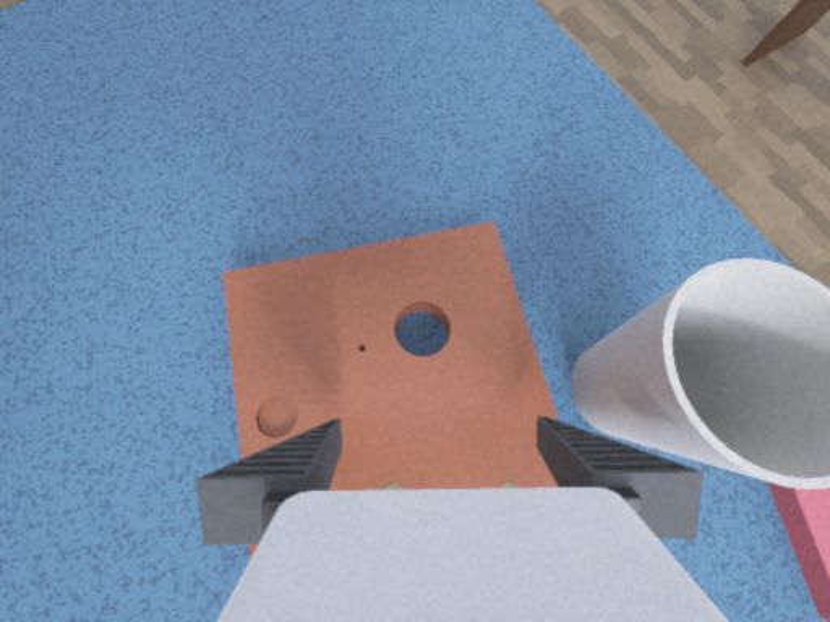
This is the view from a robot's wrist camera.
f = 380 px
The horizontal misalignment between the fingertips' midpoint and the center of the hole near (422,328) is 2.1 inches.
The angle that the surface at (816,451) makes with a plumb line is 7 degrees.
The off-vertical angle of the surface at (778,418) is 7 degrees.
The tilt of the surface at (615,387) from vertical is 7 degrees.
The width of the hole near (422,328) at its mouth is 1.2 inches.
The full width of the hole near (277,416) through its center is 0.8 inches.
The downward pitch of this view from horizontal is 73 degrees.
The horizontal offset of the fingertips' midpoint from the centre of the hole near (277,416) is 3.1 inches.
